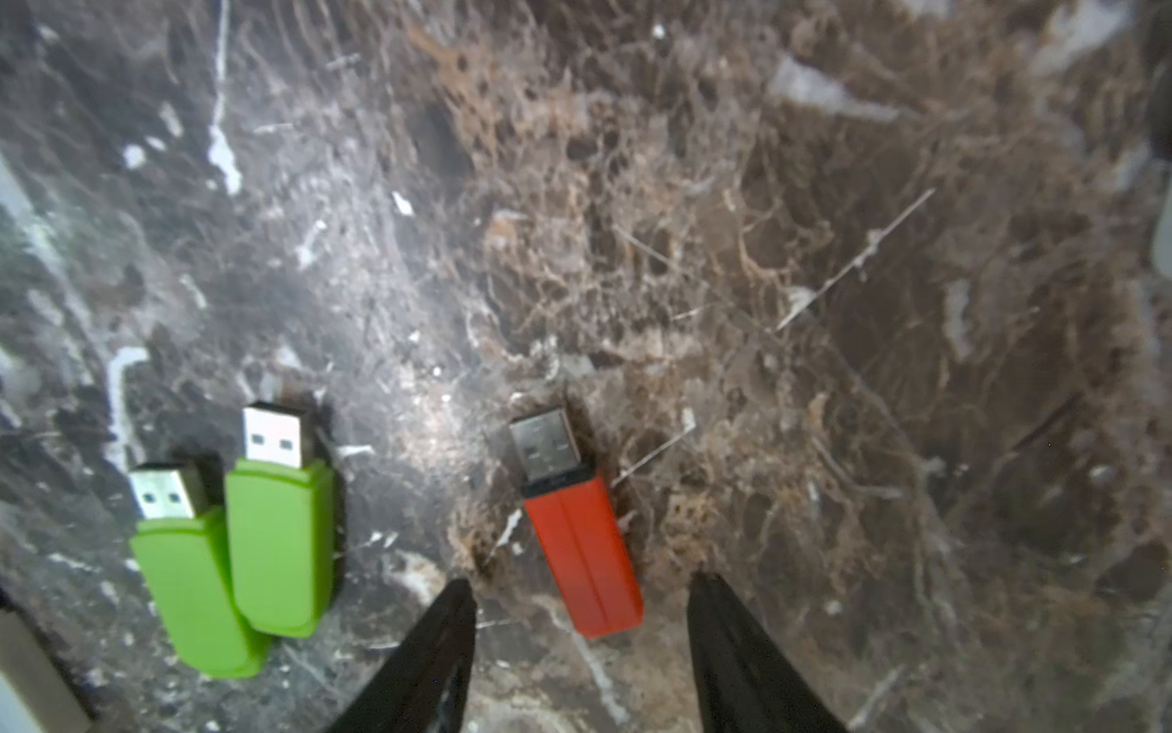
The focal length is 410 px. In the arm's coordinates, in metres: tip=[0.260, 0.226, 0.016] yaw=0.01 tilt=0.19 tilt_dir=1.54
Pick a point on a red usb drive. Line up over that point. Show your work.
Red usb drive: at (567, 502)
Where the gripper would land: (587, 598)
Gap right in the image ≈ -0.005 m
Gap up in the image ≈ 0.025 m
Image right, in the arm's axes = (cos(yaw), sin(yaw)) = (cos(0.01), sin(0.01)) = (1.000, 0.010)
Image up, in the arm's axes = (-sin(yaw), cos(yaw)) = (-0.010, 1.000)
Move = gap right × image right + gap up × image up = -0.005 × (1.000, 0.010) + 0.025 × (-0.010, 1.000) = (-0.005, 0.025) m
Target = tip + move = (0.260, 0.226) + (-0.005, 0.025) = (0.255, 0.251) m
Distance to move = √((-0.005)² + 0.025²) = 0.025 m
Already lined up (within 0.02 m)? 0.025 ≥ 0.02, so no
